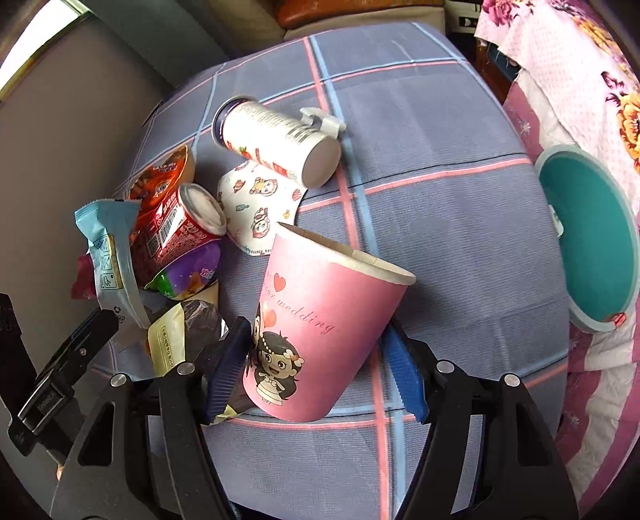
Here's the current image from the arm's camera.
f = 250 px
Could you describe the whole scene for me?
A black gripper with blue pads reaches over a surface covered in blue-grey plaid cloth, with a pink paper cup between its jaws. Colorful snack packages, a red can, a white container and a cartoon-print piece sit nearby. A teal container and floral pink fabric are on the right.

Find the distance between the point at [272, 151] and the camera. (Unit: cm) Just the number.
16.1

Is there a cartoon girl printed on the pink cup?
Yes, near its base.

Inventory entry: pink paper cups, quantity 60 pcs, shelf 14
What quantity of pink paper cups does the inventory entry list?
60 pcs

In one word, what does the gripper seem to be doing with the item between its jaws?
Grasping

